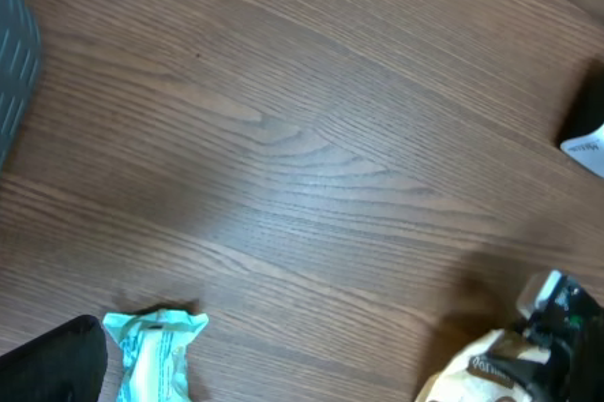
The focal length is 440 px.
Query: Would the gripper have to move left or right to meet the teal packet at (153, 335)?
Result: Left
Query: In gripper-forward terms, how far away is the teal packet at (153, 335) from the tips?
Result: 18.3 cm
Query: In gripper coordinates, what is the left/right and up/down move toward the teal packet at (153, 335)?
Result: Left: 13.8 cm; down: 18.2 cm
